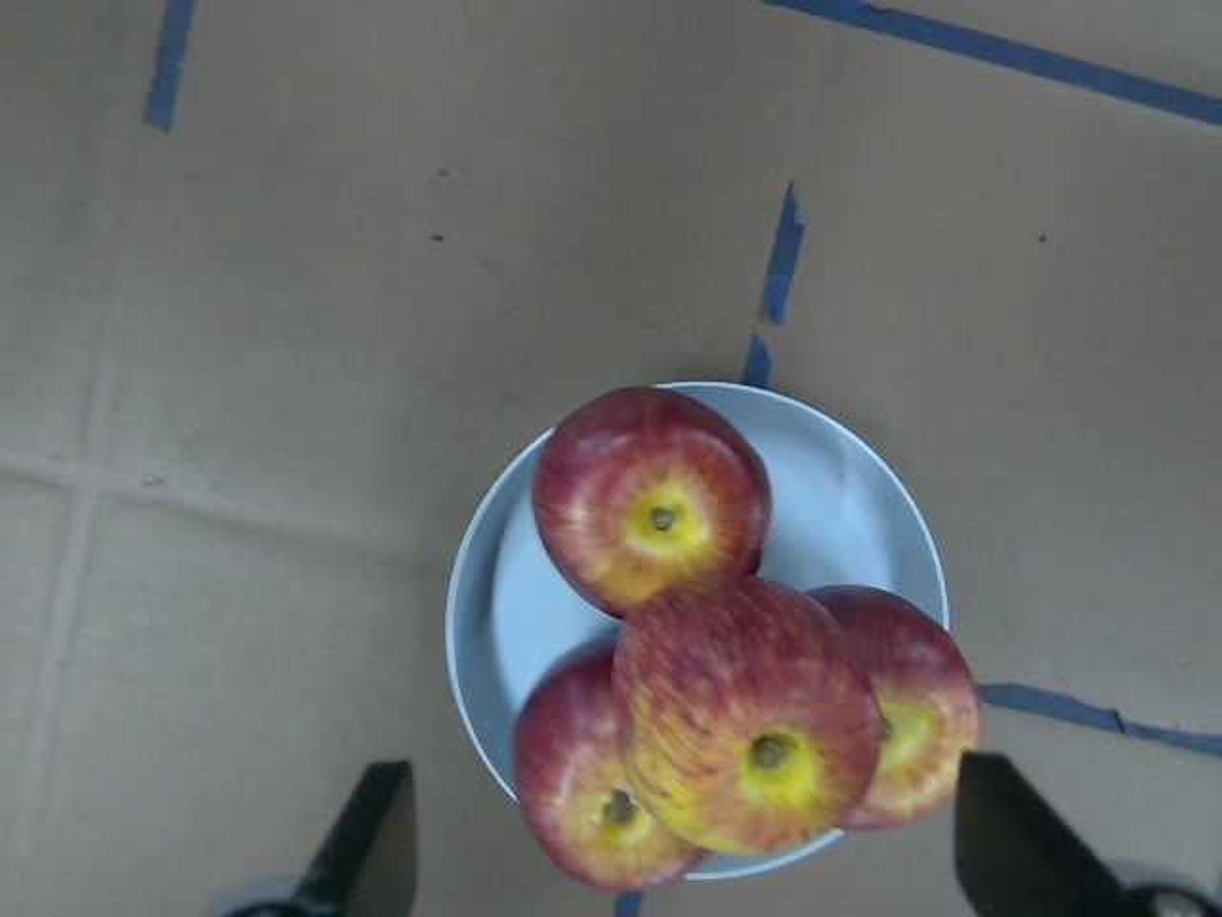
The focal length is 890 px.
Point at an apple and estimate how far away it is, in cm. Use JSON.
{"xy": [755, 717], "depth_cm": 22.8}
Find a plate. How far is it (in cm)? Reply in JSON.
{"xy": [841, 501], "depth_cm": 34.0}
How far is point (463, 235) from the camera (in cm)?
34.8
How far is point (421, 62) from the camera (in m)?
0.344
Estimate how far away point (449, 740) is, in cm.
35.8
